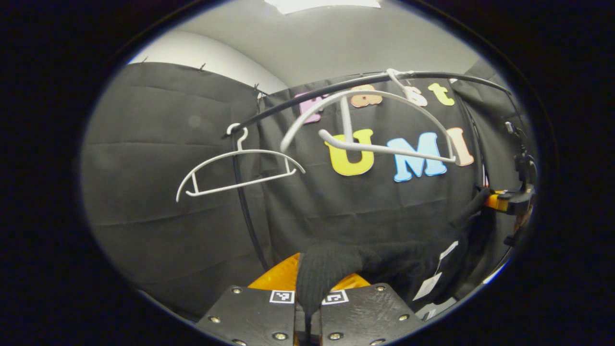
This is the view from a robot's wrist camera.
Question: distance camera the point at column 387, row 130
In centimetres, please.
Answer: It's 97.6 centimetres away.

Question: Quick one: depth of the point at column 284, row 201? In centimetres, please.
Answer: Close to 114.4 centimetres.

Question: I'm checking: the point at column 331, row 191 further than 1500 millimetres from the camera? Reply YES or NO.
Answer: NO

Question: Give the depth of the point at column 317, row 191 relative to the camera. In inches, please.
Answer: That's 42.6 inches.

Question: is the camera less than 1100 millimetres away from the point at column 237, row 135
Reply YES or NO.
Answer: YES

